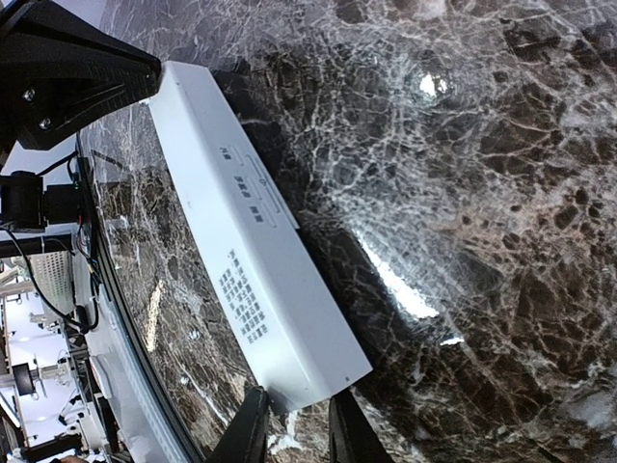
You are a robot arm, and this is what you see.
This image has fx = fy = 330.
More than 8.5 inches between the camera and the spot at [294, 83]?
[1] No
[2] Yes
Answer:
[1]
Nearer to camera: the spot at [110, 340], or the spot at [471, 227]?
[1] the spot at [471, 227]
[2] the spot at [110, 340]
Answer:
[1]
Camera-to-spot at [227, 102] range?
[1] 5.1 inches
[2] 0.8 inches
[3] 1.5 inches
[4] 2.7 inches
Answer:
[1]
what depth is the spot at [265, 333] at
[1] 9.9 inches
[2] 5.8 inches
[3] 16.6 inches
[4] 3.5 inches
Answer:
[4]
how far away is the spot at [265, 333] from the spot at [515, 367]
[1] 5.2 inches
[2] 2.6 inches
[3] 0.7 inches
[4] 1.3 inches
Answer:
[2]
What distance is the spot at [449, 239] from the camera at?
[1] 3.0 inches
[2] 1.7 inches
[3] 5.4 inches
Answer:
[1]
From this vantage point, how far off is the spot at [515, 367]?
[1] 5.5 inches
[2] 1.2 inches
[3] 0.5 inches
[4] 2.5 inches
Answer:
[4]
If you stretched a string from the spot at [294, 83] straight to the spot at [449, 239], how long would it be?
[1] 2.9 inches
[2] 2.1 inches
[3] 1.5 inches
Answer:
[1]
